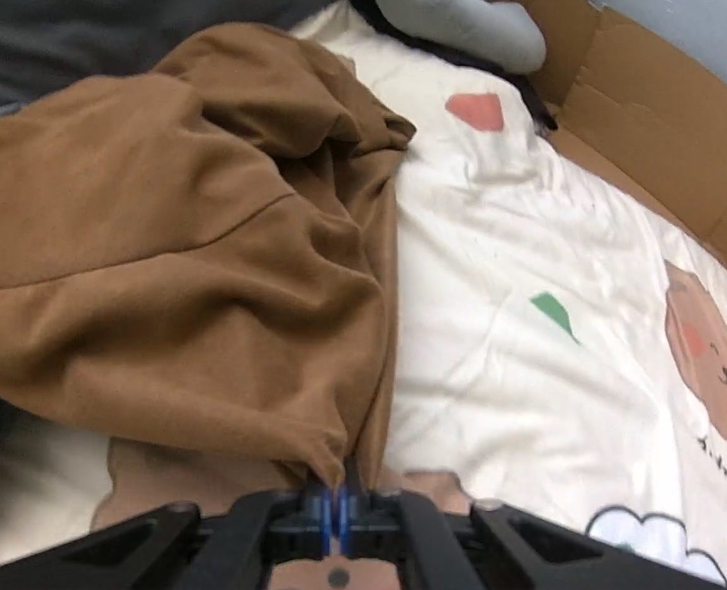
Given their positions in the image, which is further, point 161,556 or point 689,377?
point 689,377

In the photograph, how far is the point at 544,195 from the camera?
1.442 ft

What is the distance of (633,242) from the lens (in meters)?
0.43

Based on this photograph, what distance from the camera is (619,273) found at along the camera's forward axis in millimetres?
399

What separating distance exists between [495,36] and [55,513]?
1.928 feet

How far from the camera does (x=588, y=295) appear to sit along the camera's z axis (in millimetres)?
367

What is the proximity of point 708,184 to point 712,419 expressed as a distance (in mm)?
367

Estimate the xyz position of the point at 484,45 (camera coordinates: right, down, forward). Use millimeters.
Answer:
(140, -289, 470)

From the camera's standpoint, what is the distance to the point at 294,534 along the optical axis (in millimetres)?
88

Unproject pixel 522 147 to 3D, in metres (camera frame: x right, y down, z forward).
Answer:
(0.165, -0.157, 0.454)

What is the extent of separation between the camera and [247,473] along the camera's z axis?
0.21 meters

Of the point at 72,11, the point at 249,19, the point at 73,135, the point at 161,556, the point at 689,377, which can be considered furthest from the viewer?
the point at 249,19

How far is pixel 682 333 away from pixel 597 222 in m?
0.14

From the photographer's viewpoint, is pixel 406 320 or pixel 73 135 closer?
pixel 73 135

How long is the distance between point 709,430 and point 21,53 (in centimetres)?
63.5

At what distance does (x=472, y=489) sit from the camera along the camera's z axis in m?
0.25

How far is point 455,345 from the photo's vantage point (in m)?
0.30

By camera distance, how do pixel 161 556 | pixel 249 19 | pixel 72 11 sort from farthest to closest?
pixel 249 19 > pixel 72 11 > pixel 161 556

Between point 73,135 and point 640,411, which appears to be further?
point 640,411

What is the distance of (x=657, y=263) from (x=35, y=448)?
55.0 cm

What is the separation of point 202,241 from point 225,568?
14.8 cm

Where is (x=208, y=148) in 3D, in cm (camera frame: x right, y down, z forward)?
(-7.0, -7.0, 20.2)

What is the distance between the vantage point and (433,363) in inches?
11.41
